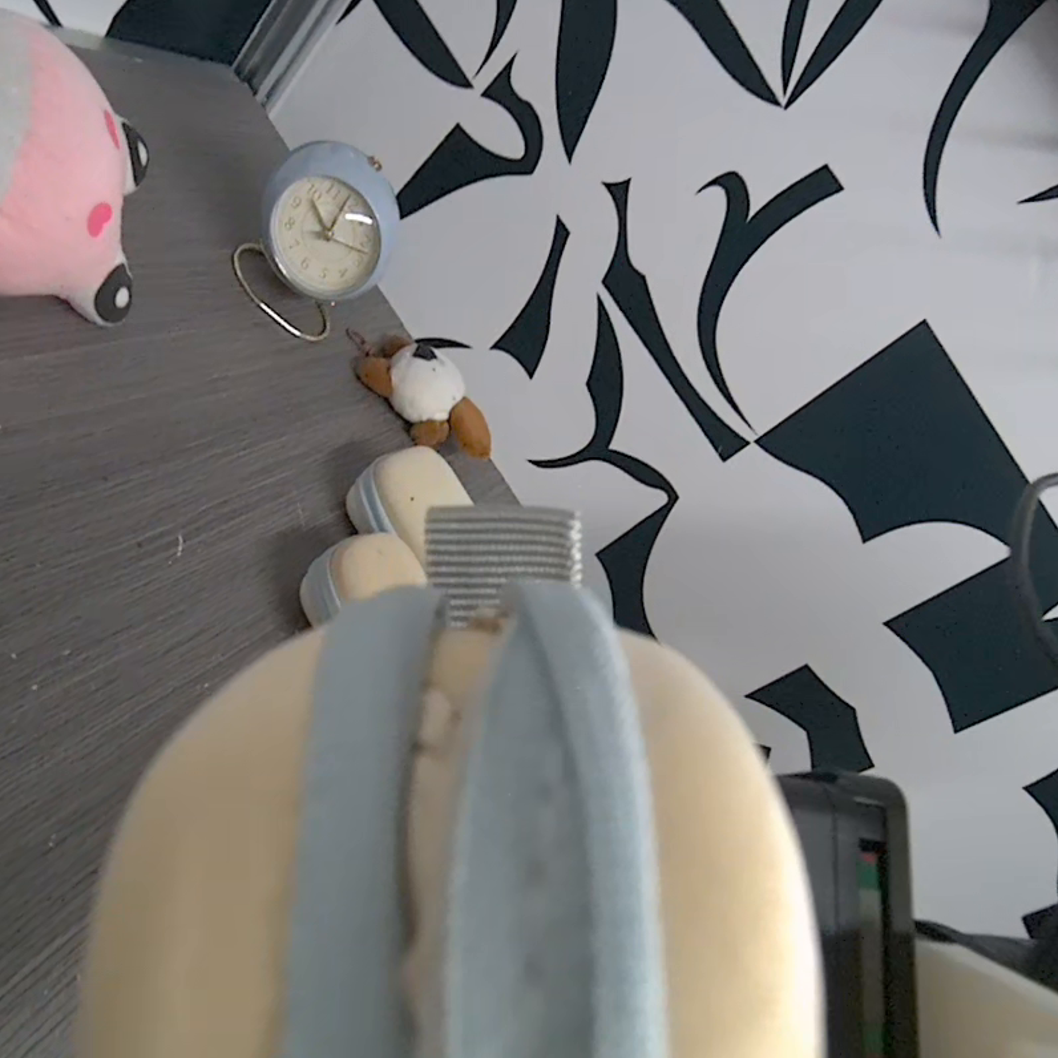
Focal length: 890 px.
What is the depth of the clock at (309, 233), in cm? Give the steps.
Physical size ~ 8.0 cm
Endpoints: (262, 210), (380, 269)
Size in pixels = sqrt((380 - 262)**2 + (269 - 210)**2) = 132 px
Depth = focal length * physical size / size in pixels = 890 * 8.0 / 132 = 53.9 cm
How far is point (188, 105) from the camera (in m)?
0.643
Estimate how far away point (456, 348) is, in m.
0.775
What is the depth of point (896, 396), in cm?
63.3
